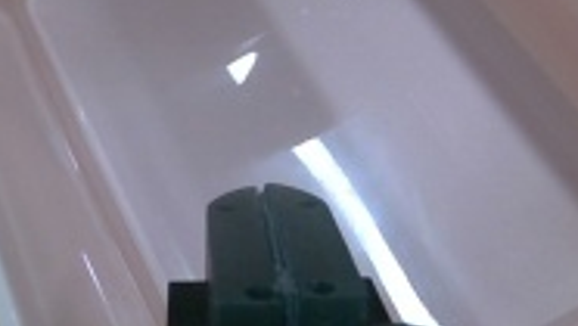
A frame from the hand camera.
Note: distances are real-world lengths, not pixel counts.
how far the spot at <147, 79> from the spot at <119, 82>
Round it. around 0.01 metres
depth of the spot at <116, 1>
Round it. around 0.25 metres
What is the true 3D distance from the spot at <284, 156> to the spot at <243, 7>? Round it. around 0.06 metres
So how far is the spot at <116, 1> from the spot at <337, 41>? Round it. around 0.08 metres
Compute the depth of the spot at <337, 41> in camera coordinates. Round it. around 0.24 metres
What's the range from the camera to the spot at <243, 7>? Round it. around 0.25 metres
What's the distance to the spot at <284, 156> from the camera position? Round it. around 0.22 metres
